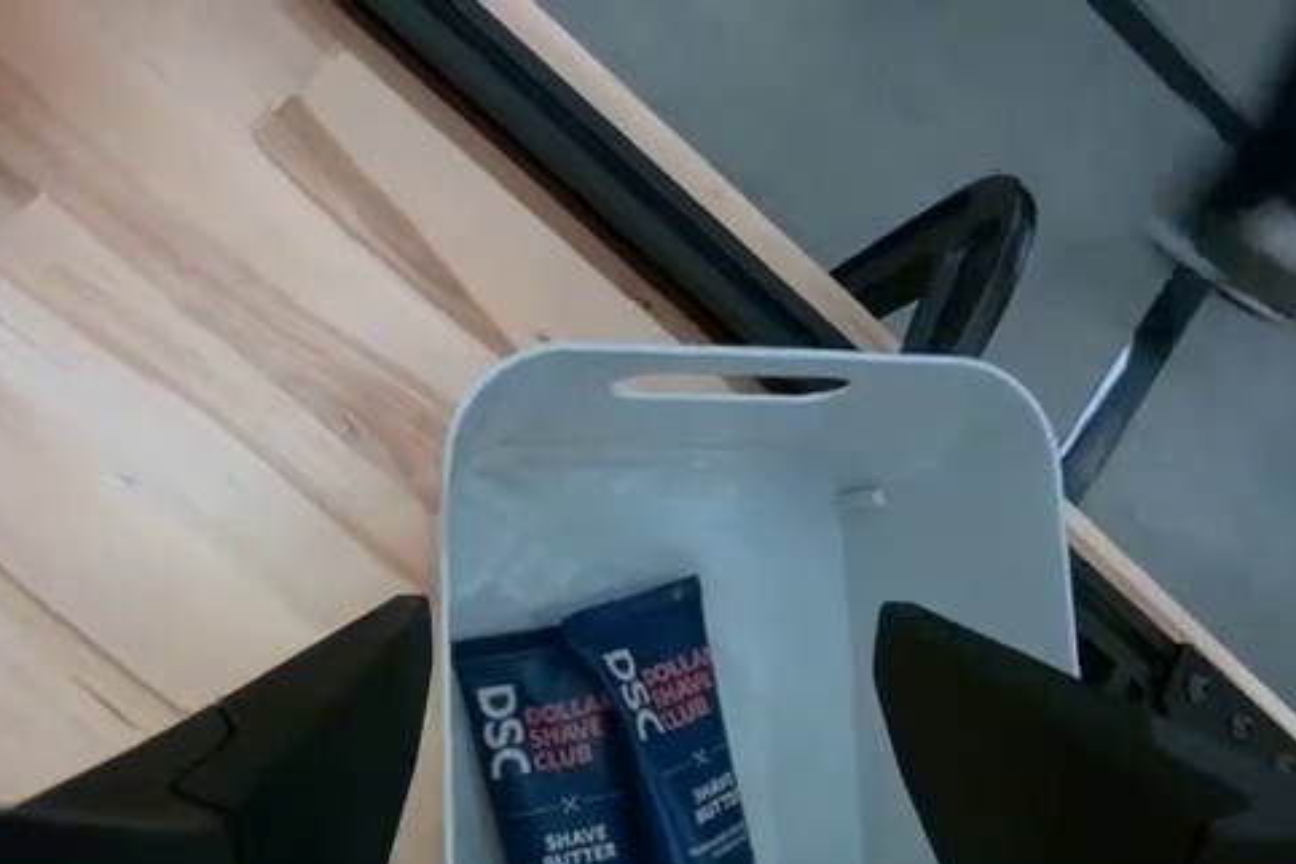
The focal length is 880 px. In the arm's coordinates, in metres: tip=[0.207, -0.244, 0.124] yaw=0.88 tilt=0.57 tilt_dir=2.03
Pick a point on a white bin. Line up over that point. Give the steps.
White bin: at (849, 497)
Spot straight below the gripper: (484, 631)
Offset right in the picture ≈ 0.107 m
Offset up in the picture ≈ 0.040 m
Picture right, in the arm's axes = (cos(yaw), sin(yaw)) = (cos(0.88), sin(0.88)) = (0.637, 0.771)
Picture up, in the arm's axes = (-sin(yaw), cos(yaw)) = (-0.771, 0.637)
Move = offset right × picture right + offset up × picture up = 0.107 × (0.637, 0.771) + 0.040 × (-0.771, 0.637) = (0.037, 0.108) m
Goal = tip + move = (0.207, -0.244) + (0.037, 0.108) = (0.244, -0.136) m
Length of the move = √(0.037² + 0.108²) = 0.114 m
Already lined up (within 0.02 m)? 0.114 ≥ 0.02, so no
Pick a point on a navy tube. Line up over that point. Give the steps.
Navy tube: at (537, 709)
Spot straight below the gripper: (484, 631)
Offset right in the picture ≈ 0.014 m
Offset up in the picture ≈ -0.021 m
Picture right, in the arm's axes = (cos(yaw), sin(yaw)) = (cos(0.88), sin(0.88)) = (0.637, 0.771)
Picture up, in the arm's axes = (-sin(yaw), cos(yaw)) = (-0.771, 0.637)
Move = offset right × picture right + offset up × picture up = 0.014 × (0.637, 0.771) + (-0.021) × (-0.771, 0.637) = (0.025, -0.003) m
Goal = tip + move = (0.207, -0.244) + (0.025, -0.003) = (0.232, -0.247) m
Length of the move = √(0.025² + (-0.003)²) = 0.025 m
Already lined up (within 0.02 m)? 0.025 ≥ 0.02, so no
